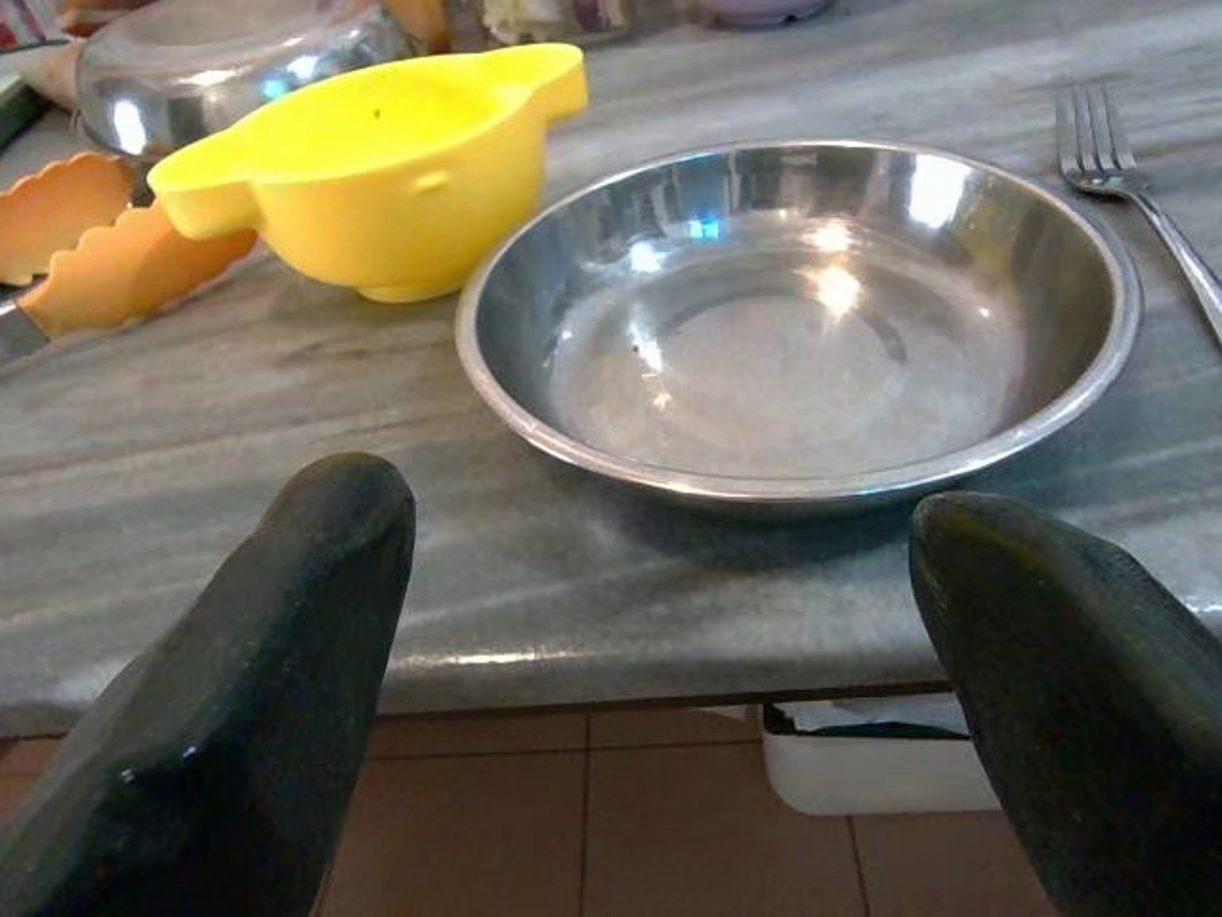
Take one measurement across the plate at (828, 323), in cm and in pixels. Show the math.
Physical span ≈ 16.0 cm
Edge pixels: (457, 323), (1137, 323)
Span in the image = 1137 − 457 = 680 px
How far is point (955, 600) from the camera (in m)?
0.090
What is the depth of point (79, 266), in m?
0.263
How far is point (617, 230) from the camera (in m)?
0.239
